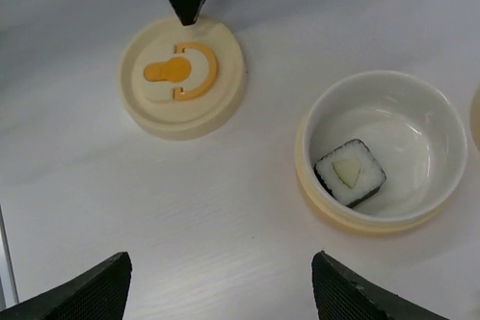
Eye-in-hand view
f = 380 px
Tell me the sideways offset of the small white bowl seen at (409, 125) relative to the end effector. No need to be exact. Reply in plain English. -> It's 6 inches right.
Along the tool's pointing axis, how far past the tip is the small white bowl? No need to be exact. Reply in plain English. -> I'd say 6 inches.
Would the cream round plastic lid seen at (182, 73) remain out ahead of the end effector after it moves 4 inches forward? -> yep
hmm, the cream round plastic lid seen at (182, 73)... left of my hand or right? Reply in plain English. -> Left.
